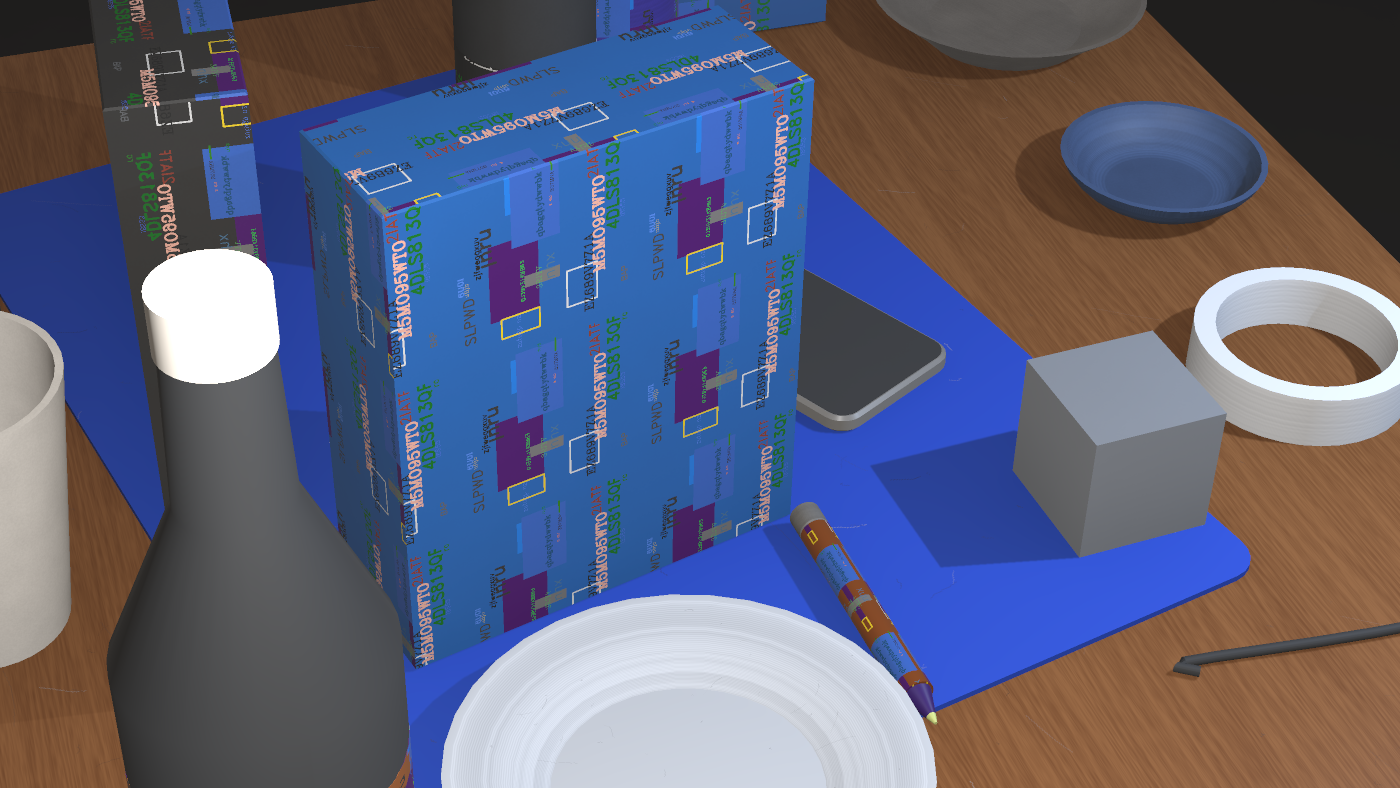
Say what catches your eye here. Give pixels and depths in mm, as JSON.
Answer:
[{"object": "bottle", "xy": [247, 574], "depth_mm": 587}]

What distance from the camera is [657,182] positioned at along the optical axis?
2.670ft

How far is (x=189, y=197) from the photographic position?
33.10 inches

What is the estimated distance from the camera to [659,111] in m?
0.809

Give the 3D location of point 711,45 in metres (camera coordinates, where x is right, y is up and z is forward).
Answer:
(0.004, 0.122, 0.844)

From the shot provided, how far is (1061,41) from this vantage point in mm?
1247

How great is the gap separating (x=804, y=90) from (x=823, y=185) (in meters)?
0.311

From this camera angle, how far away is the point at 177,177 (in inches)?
32.86

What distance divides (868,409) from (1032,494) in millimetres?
78

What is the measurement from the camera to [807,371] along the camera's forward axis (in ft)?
3.319

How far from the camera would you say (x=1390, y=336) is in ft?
3.364

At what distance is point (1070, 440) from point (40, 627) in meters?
0.391

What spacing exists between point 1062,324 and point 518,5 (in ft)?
0.913

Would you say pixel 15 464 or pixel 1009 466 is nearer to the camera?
pixel 15 464

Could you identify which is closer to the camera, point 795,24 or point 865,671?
point 865,671

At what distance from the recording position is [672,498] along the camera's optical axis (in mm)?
907

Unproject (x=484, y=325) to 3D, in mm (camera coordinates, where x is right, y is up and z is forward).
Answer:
(-72, 23, 806)

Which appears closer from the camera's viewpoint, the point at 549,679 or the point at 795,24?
the point at 549,679
